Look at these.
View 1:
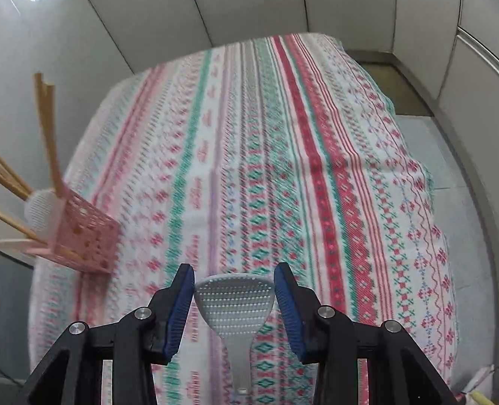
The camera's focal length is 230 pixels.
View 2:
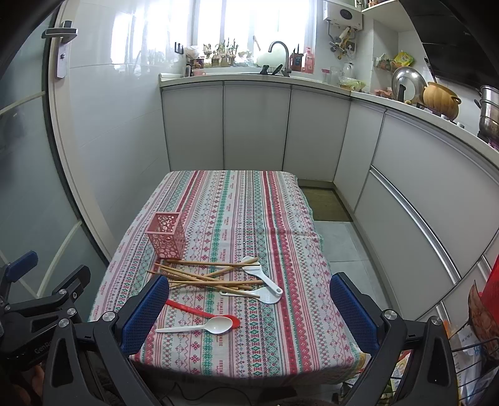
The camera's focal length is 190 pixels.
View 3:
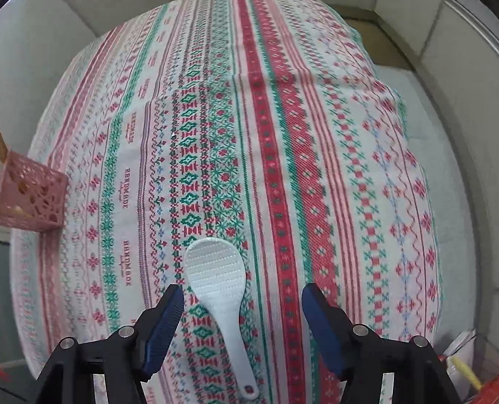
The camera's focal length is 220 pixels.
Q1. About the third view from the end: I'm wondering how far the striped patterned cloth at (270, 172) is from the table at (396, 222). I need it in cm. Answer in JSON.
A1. {"estimate_cm": 14.8}

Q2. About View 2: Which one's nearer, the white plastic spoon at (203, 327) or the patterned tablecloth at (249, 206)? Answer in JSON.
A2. {"estimate": "white plastic spoon"}

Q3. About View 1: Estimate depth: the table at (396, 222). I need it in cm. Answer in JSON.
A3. {"estimate_cm": 20.3}

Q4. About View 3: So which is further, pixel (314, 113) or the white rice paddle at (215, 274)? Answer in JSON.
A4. {"estimate": "pixel (314, 113)"}

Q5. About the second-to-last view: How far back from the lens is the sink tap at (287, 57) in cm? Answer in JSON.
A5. {"estimate_cm": 107.5}

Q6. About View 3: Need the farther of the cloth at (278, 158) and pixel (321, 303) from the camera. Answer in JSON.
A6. {"estimate": "cloth at (278, 158)"}

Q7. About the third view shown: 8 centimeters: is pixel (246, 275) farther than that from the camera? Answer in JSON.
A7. {"estimate": true}

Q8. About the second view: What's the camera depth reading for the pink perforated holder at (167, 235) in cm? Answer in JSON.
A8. {"estimate_cm": 40.6}

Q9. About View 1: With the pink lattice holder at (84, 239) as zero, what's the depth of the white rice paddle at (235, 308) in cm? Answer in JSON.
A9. {"estimate_cm": -8.1}

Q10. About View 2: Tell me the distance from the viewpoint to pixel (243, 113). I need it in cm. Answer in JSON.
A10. {"estimate_cm": 104.7}

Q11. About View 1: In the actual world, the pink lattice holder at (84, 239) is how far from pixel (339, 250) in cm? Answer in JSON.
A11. {"estimate_cm": 26.2}

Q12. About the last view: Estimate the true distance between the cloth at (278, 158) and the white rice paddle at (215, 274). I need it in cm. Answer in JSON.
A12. {"estimate_cm": 10.1}

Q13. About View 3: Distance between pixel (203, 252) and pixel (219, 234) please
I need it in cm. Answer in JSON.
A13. {"estimate_cm": 1.9}

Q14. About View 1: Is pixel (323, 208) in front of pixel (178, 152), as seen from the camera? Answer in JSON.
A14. {"estimate": true}

